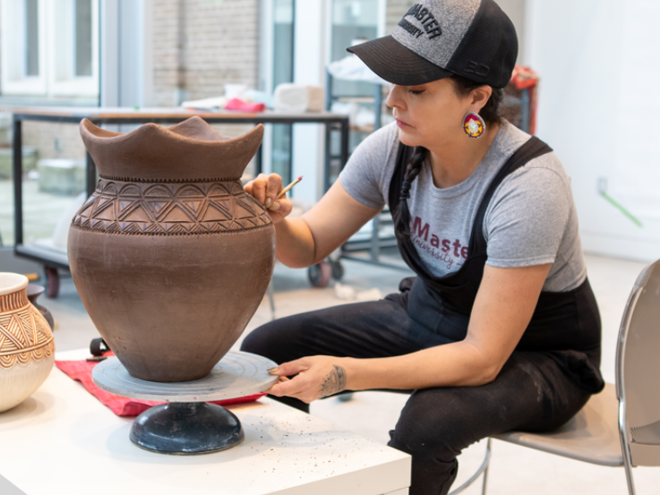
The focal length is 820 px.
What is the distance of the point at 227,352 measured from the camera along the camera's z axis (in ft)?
3.94

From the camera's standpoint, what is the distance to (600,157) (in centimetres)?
488

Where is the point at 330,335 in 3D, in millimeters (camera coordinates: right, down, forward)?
(2, 164, 1528)

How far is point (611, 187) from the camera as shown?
485cm

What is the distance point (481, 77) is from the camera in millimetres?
1258

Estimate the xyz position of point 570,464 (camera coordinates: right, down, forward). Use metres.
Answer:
(0.59, 0.54, 2.02)

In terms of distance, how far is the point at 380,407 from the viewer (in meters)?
2.35

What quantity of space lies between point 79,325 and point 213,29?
1920 millimetres

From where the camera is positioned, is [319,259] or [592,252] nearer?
[319,259]

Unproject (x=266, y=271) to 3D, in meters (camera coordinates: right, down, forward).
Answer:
(-0.08, 0.03, 1.07)

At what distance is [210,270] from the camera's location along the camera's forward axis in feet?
3.23

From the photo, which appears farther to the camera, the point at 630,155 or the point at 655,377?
the point at 630,155

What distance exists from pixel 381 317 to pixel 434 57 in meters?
0.52

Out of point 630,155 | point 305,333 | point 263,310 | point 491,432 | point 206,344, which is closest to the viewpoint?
point 206,344

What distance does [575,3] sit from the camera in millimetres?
4880

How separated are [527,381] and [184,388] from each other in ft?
1.81

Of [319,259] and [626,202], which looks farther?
[626,202]

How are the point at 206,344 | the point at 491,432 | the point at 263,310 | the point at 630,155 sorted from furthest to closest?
the point at 630,155 → the point at 263,310 → the point at 491,432 → the point at 206,344

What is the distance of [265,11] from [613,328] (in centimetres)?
253

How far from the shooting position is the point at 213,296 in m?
1.00

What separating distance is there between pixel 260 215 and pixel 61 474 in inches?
15.7

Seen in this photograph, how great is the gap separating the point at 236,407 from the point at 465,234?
47cm

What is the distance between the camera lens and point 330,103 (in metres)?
4.26
